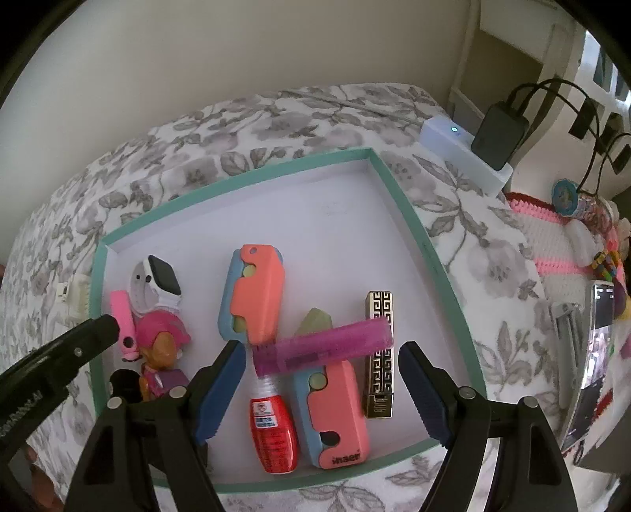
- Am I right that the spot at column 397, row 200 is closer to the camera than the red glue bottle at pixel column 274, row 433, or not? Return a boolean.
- False
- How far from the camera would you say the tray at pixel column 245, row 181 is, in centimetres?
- I'd say 19.4 centimetres.
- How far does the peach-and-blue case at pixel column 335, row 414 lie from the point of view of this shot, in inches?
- I'd say 5.0 inches.
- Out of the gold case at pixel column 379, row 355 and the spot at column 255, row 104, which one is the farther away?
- The farther one is the spot at column 255, row 104.
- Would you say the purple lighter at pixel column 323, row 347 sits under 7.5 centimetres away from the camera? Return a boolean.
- False
